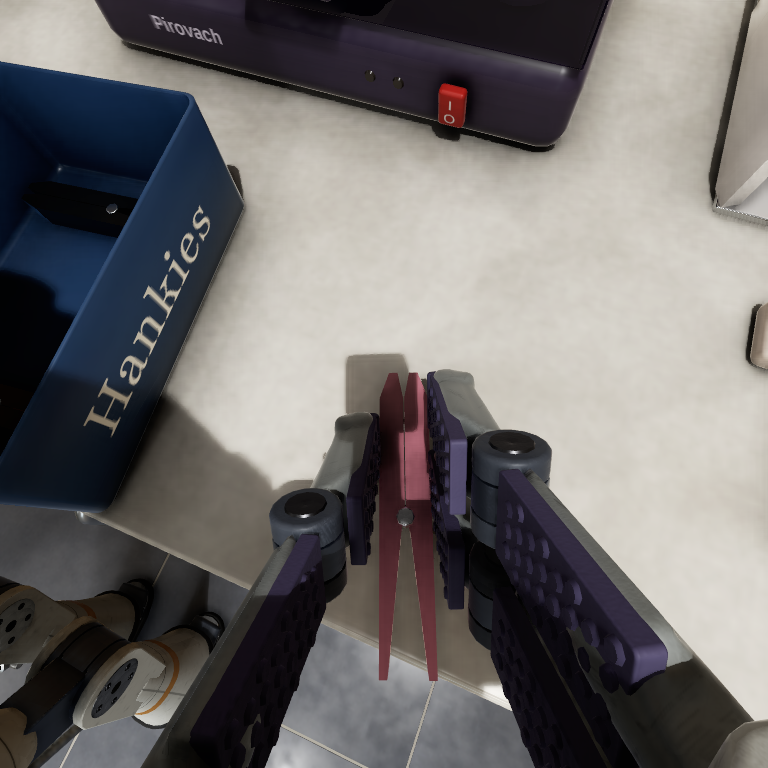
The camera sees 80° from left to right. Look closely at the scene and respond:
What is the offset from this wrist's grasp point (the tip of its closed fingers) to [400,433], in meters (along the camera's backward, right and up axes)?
(-0.019, 0.000, 0.007)

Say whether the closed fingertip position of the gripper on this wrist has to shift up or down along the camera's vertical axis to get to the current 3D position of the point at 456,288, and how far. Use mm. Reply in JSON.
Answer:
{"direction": "up", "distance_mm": 67}

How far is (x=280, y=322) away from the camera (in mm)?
210

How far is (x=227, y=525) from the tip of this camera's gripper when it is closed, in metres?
0.092

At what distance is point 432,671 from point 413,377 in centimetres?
8.6

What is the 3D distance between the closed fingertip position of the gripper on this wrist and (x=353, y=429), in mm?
18

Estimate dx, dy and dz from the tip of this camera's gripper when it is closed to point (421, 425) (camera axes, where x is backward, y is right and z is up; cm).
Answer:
(-2.0, 0.6, 0.9)

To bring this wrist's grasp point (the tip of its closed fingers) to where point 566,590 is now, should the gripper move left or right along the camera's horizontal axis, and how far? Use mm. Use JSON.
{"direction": "right", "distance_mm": 17}

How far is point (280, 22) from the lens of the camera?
220 mm

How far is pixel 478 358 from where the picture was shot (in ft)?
0.654

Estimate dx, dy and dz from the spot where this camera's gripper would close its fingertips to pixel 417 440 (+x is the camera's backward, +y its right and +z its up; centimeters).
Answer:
(-1.8, 0.5, 0.5)

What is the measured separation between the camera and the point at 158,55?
272 millimetres

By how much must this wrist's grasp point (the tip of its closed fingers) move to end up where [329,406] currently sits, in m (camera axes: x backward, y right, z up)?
(-0.067, -0.029, 0.013)

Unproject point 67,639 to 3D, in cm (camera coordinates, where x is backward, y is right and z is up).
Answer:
(-55.1, -38.3, -30.9)

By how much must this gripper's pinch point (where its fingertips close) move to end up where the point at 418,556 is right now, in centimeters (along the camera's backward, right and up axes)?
(-0.7, 0.4, -2.8)

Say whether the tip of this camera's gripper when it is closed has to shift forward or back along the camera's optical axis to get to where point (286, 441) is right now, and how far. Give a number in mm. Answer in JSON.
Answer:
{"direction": "forward", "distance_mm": 63}

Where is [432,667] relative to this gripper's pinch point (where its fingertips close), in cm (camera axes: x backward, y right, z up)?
(0.3, 0.7, -5.5)

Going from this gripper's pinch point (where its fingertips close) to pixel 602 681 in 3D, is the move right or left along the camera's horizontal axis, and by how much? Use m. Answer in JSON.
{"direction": "right", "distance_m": 0.019}
